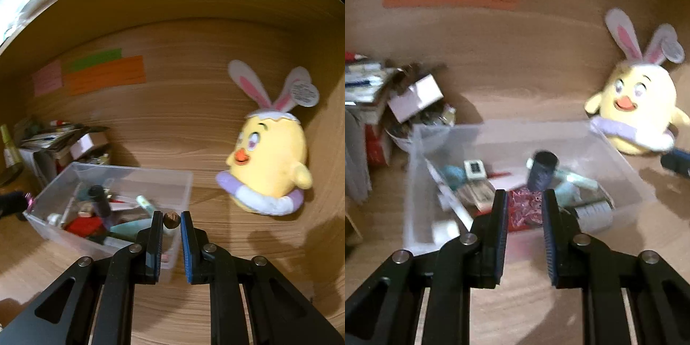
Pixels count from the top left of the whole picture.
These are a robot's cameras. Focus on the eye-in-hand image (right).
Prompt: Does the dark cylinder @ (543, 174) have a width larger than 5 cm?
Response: nope

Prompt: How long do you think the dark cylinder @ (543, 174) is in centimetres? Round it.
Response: 5 cm

